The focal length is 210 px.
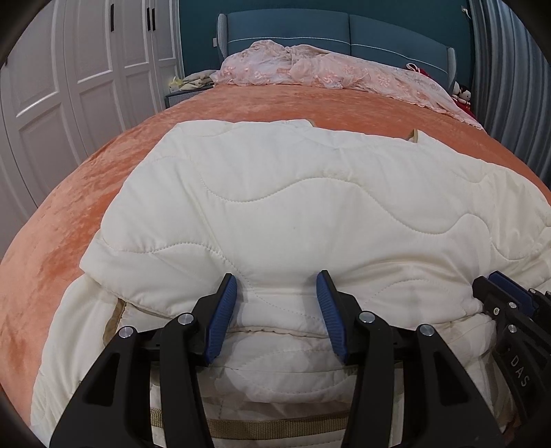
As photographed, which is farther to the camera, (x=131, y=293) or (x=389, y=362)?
(x=131, y=293)

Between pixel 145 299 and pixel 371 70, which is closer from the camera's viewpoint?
pixel 145 299

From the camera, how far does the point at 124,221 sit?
0.11 meters

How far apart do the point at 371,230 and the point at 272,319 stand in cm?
7.4

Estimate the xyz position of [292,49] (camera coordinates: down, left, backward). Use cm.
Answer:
(-103.3, -10.2, -94.2)

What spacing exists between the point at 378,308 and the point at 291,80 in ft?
3.76

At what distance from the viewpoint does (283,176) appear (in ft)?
0.45

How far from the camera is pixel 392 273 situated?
106mm

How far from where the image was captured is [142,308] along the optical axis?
0.294 feet

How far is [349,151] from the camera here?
14.7cm

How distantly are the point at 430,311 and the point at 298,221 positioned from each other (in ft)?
0.31

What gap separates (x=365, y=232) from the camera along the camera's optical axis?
0.378 ft

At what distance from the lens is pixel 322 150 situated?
0.485 ft

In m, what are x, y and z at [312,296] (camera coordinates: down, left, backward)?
(0.040, -0.020, -0.110)

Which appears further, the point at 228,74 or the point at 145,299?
the point at 228,74

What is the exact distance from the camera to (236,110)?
47.0 cm

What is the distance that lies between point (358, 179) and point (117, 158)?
389 mm

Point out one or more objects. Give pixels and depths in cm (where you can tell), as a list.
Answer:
- orange bedspread [86,193]
- cream quilted jacket [310,207]: 12.7 cm
